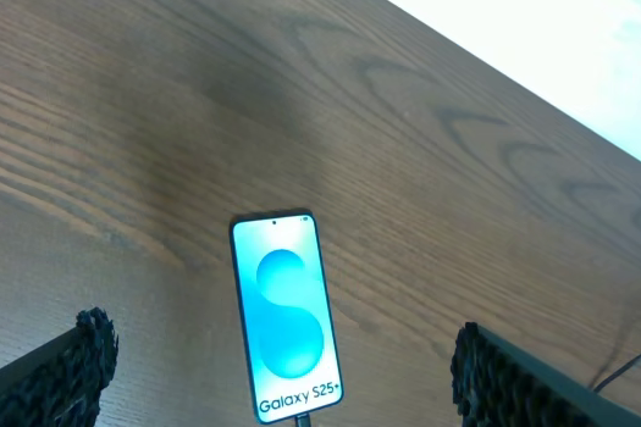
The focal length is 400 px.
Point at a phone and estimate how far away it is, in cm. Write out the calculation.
Location: (296, 378)
Opposite edges: (242, 321), (329, 307)
Apparent span = √((329 − 242)² + (321 − 307)²) = 88 px
True span ≈ 7.4 cm
Distance from the camera = focal length × true span / apparent span = 400 × 7.4 / 88 = 33.6 cm
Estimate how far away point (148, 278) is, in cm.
29.5
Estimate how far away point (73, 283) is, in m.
0.277
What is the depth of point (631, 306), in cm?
48.9
